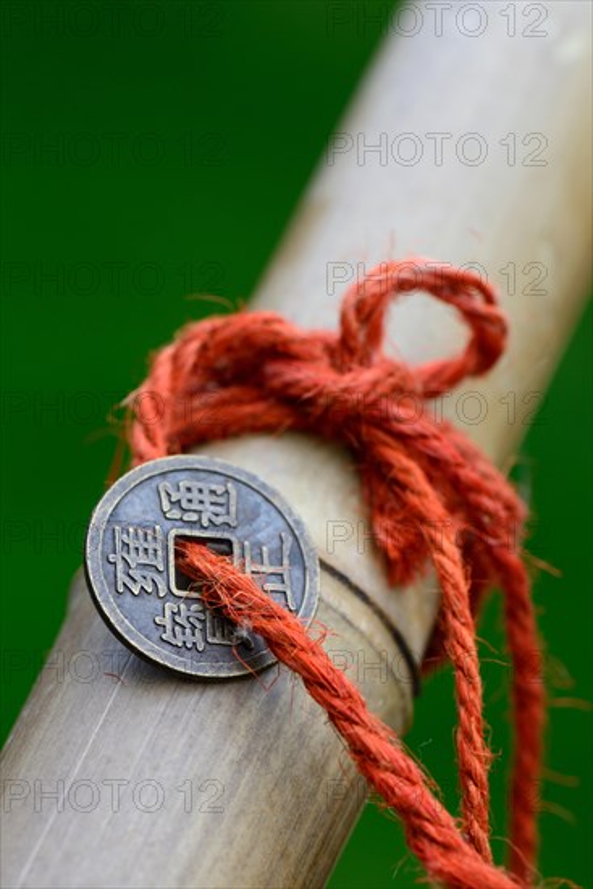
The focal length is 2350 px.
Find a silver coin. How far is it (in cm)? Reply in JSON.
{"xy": [157, 576], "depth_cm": 23.4}
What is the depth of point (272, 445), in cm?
25.8
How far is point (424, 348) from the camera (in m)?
0.272
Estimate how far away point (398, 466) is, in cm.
25.5
